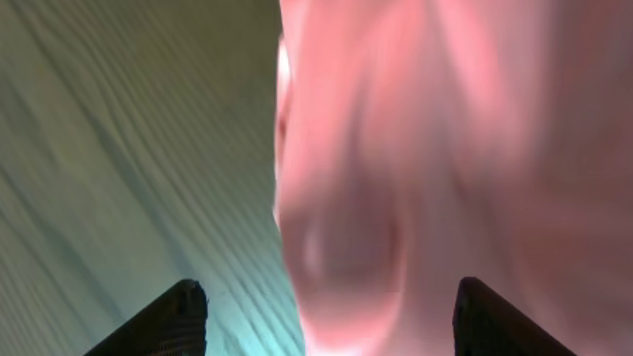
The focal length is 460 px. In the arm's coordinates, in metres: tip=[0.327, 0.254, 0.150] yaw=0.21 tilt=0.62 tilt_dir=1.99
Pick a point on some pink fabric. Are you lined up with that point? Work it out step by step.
Pink fabric: at (522, 120)
Where the gripper would land if it went straight down: (358, 248)
Offset right in the image ≈ 0.080 m
Offset up in the image ≈ 0.063 m
Image right, in the arm's axes = (cos(yaw), sin(yaw)) = (cos(0.21), sin(0.21)) = (0.978, 0.208)
Image up, in the arm's axes = (-sin(yaw), cos(yaw)) = (-0.208, 0.978)
Move = offset right * image right + offset up * image up = 0.080 * (0.978, 0.208) + 0.063 * (-0.208, 0.978) = (0.065, 0.078) m
New position = tip + move = (0.327, 0.254) + (0.065, 0.078) = (0.392, 0.332) m
Length of the move = sqrt(0.065^2 + 0.078^2) = 0.102 m
Lined up (within 0.02 m)? 0.102 >= 0.02, so no
